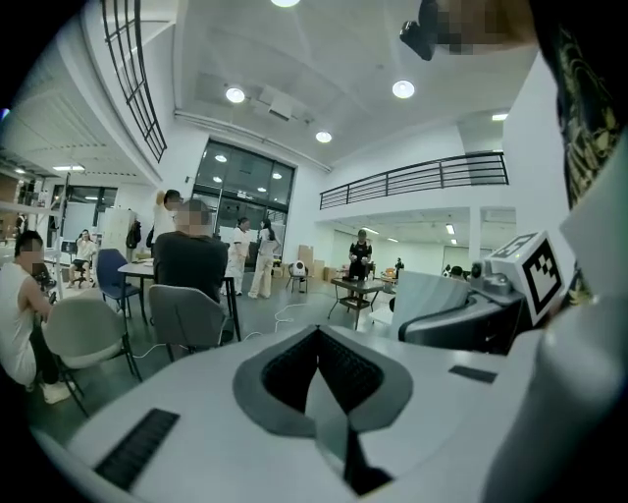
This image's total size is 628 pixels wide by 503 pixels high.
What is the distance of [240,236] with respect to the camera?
2.479 metres

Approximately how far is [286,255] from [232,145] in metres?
4.585

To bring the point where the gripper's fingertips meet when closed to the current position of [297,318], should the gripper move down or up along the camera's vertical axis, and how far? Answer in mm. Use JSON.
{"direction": "down", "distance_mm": 963}

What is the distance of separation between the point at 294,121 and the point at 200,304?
18.350 feet

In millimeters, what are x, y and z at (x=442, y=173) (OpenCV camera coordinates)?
(2976, -1857, 2579)

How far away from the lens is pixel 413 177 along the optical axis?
317.1 cm

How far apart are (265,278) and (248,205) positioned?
10.803 ft

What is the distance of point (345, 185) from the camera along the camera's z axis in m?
4.975

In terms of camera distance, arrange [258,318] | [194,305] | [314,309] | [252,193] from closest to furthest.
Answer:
[194,305], [258,318], [314,309], [252,193]

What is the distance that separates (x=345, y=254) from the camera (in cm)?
726.3

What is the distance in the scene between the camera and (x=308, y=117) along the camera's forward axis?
12.200ft

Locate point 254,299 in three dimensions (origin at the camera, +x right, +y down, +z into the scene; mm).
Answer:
(-1162, 901, 2700)

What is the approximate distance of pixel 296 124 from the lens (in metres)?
3.998

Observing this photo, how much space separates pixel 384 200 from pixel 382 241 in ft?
12.010

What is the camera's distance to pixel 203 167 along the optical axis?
12.573ft

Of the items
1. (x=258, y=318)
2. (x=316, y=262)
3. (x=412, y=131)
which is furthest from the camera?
(x=316, y=262)

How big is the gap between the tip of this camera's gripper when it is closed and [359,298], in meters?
1.988

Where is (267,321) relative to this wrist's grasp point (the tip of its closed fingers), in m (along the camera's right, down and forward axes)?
(-0.669, 0.916, 1.814)

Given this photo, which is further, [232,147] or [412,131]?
[232,147]

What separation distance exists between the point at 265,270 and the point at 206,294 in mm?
2207

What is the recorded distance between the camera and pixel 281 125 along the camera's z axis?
3.999 metres

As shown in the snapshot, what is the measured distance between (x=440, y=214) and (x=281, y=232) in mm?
5248

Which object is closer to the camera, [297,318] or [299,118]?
[297,318]

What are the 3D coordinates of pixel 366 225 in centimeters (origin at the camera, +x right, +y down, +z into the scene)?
(200.2, -105.5, 548.4)

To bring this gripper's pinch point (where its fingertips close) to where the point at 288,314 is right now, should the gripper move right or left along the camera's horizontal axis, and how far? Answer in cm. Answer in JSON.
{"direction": "left", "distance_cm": 41.8}

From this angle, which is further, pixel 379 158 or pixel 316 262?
pixel 316 262

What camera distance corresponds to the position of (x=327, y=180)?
20.054ft
